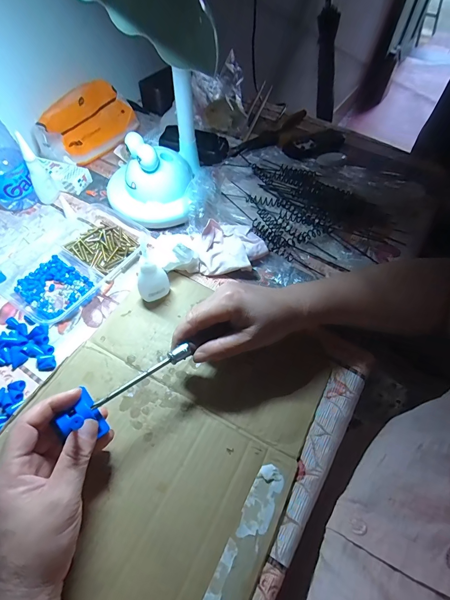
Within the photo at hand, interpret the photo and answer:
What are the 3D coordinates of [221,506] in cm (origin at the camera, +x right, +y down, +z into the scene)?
(-0.3, 17.4, 26.6)

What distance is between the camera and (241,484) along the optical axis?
10.89 inches

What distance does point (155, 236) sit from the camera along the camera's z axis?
0.44 metres

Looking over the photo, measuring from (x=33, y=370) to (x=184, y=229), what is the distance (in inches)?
9.89

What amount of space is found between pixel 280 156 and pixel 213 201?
188 mm

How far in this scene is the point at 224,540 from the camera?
0.25m

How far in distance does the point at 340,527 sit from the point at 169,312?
25.6 cm

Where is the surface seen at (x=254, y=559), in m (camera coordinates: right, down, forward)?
(0.023, 0.205, 0.249)

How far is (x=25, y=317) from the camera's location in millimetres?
357

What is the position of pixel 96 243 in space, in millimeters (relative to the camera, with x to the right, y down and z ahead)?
(-171, -75, 419)

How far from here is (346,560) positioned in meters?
0.22

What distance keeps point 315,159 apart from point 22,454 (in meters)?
0.55

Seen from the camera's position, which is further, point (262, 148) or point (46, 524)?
point (262, 148)

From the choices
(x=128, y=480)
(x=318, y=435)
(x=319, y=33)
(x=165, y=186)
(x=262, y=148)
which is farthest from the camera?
(x=319, y=33)

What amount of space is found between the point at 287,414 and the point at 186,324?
0.13 metres

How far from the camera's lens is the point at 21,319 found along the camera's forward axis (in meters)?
0.36

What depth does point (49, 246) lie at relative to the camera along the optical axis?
0.42 metres

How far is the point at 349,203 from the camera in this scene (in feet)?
1.59

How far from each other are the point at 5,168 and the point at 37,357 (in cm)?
28.7

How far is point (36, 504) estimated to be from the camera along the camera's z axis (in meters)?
0.21

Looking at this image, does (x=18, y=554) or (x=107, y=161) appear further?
(x=107, y=161)

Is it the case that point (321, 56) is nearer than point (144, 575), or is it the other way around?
point (144, 575)

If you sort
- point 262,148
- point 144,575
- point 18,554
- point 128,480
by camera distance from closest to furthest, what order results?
point 18,554, point 144,575, point 128,480, point 262,148
